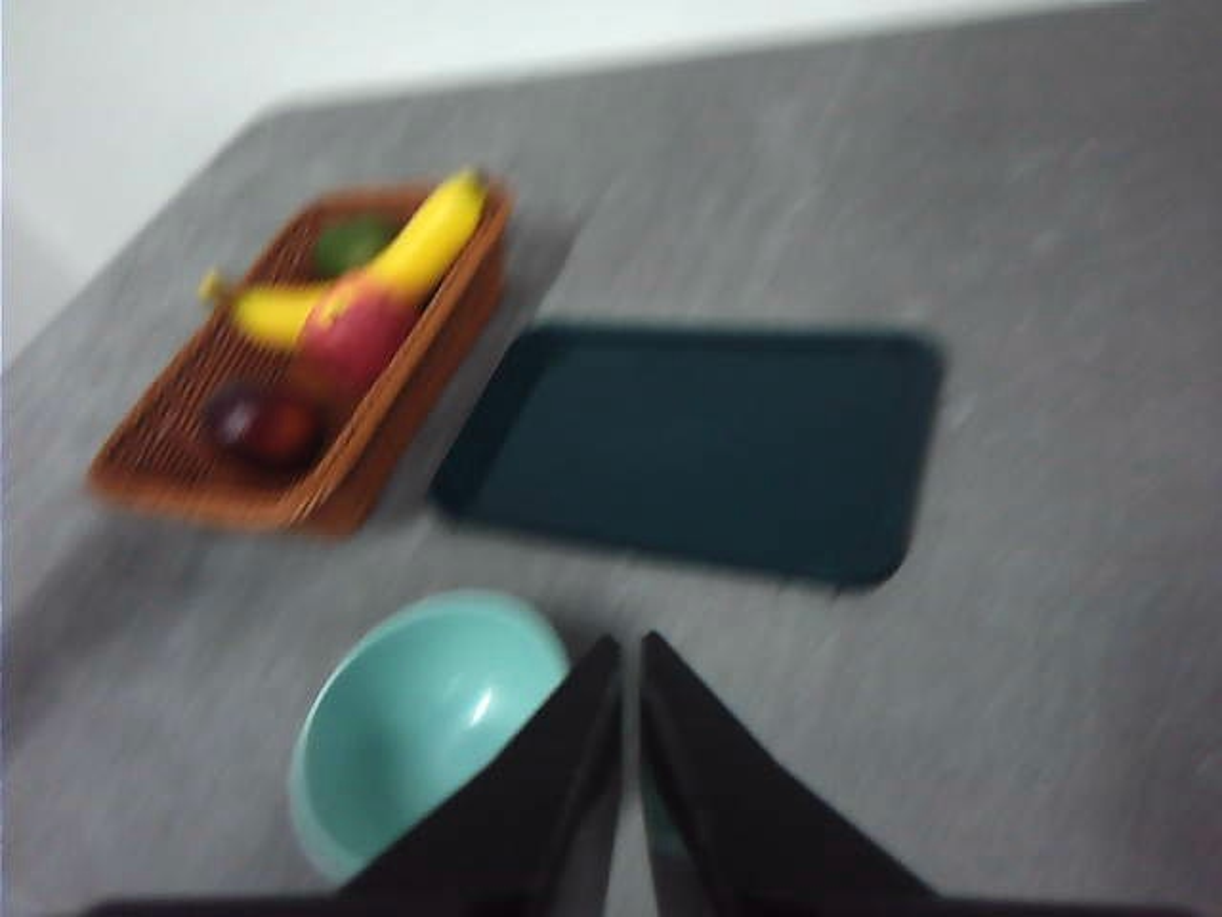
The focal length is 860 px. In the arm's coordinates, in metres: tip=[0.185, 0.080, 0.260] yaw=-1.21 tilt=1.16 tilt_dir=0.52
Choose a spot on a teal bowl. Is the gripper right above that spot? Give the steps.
Teal bowl: at (443, 682)
Going straight down, the gripper lands: below the image
Offset right in the image ≈ -0.171 m
Offset up in the image ≈ 0.142 m
Image right, in the arm's axes = (cos(yaw), sin(yaw)) = (cos(-1.21), sin(-1.21)) = (0.353, -0.936)
Image up, in the arm's axes = (-sin(yaw), cos(yaw)) = (0.936, 0.353)
Move = offset right × image right + offset up × image up = -0.171 × (0.353, -0.936) + 0.142 × (0.936, 0.353) = (0.073, 0.210) m
Target = tip + move = (0.185, 0.080) + (0.073, 0.210) = (0.258, 0.290) m
Distance to move = √(0.073² + 0.210²) = 0.222 m
Lined up (within 0.02 m)? 0.222 ≥ 0.02, so no
